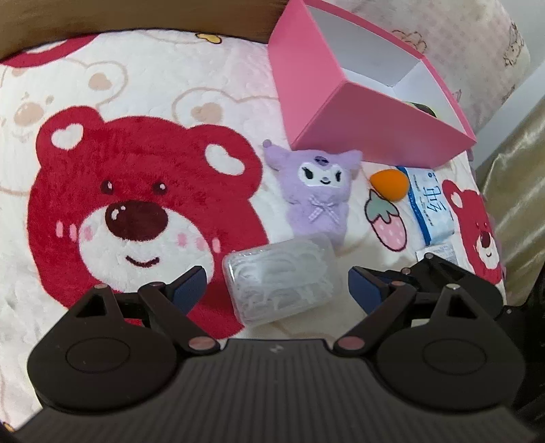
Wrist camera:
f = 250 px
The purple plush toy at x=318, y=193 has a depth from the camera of 9 inches.
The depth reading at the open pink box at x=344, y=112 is 8 inches.
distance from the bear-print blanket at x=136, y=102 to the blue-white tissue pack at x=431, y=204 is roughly 16 inches
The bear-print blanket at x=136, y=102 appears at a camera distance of 9 inches.
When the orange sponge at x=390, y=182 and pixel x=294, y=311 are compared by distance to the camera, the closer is pixel x=294, y=311.
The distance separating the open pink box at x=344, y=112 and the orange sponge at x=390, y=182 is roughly 5 inches.
